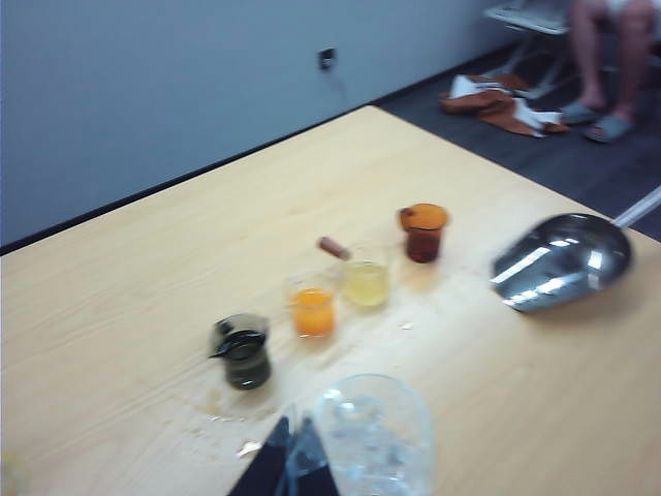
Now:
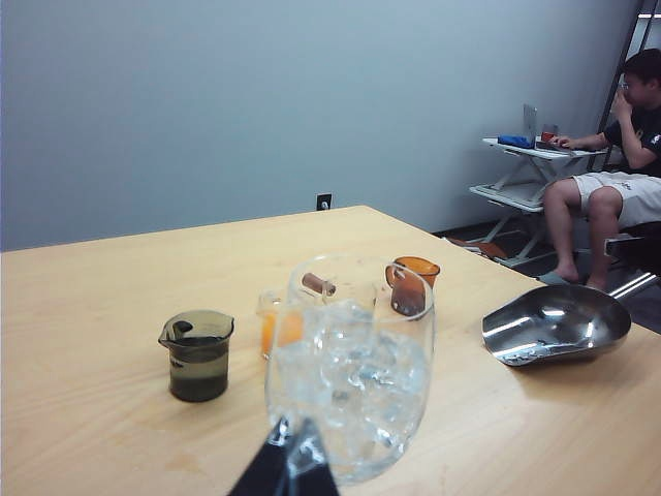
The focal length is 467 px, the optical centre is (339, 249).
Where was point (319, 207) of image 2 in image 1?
[322, 67]
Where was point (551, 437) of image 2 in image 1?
[548, 384]
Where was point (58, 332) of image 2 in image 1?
[118, 328]
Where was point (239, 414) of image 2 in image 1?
[286, 396]
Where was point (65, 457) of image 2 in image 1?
[161, 457]
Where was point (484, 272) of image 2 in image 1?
[498, 187]
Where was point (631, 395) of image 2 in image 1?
[625, 327]
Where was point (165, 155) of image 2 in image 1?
[151, 39]
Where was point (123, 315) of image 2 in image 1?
[168, 300]
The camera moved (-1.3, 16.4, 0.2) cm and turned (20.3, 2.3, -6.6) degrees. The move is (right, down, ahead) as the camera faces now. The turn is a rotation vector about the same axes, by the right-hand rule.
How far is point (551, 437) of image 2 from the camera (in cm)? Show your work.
In image 1: (548, 384)
Lens distortion: small
With the camera's turn undone = (548, 384) rotated by (-20.3, -2.3, 6.6) degrees = (535, 617)
Disparity in y = 617 - 437 = 180 px
Pixels from centre = 617 - 249 = 368 px
Depth = (focal length × move down - pixels from centre × move ahead) / disparity = (467 × 16.4 - 368 × 0.2) / 180 = (7658.8 - 73.6) / 180 = 7585.2 / 180 = 42.1 cm
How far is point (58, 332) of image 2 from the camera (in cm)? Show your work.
In image 1: (118, 328)
Lens distortion: small
With the camera's turn undone = (118, 328) rotated by (-20.3, -2.3, 6.6) degrees = (45, 488)
Disparity in y = 488 - 332 = 156 px
Pixels from centre = 488 - 249 = 239 px
Depth = (focal length × move down - pixels from centre × move ahead) / disparity = (467 × 16.4 - 239 × 0.2) / 156 = (7658.8 - 47.8) / 156 = 7611 / 156 = 48.8 cm
